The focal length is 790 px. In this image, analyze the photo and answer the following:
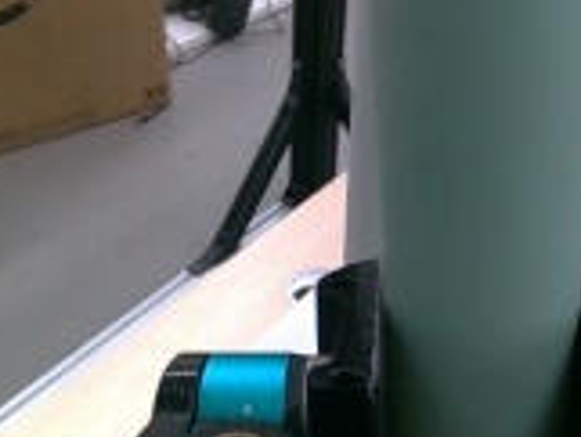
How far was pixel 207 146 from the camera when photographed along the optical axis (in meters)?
2.076

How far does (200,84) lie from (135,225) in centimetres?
70.9

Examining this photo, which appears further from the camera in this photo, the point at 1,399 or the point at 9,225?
the point at 9,225

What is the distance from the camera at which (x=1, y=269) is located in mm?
1637

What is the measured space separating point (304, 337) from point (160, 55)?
65.93 inches

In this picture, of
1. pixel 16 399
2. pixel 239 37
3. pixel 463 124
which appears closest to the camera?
pixel 463 124

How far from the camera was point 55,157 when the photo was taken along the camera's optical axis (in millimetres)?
1996

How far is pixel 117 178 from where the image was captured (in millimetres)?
1928

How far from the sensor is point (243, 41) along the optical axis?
2635 millimetres

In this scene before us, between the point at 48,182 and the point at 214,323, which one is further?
the point at 48,182

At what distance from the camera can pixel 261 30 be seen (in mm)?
2718

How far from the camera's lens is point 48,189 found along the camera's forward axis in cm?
187.7

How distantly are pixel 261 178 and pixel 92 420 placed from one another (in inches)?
45.33

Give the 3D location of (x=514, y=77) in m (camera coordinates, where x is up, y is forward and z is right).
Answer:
(0.012, 0.065, 0.019)

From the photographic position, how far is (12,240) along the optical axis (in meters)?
1.713

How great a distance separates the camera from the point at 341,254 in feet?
2.188

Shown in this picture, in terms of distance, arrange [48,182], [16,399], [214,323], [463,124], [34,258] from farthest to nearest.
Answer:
[48,182] → [34,258] → [16,399] → [214,323] → [463,124]

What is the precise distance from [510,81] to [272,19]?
2.802m

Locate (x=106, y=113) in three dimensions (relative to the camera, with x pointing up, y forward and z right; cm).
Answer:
(26.3, 212.2, -46.1)

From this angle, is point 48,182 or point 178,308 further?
point 48,182

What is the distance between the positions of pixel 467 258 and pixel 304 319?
1.729 ft

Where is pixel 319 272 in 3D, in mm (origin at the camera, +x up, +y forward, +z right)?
(-45, 646, 25)

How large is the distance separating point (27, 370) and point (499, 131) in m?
1.449
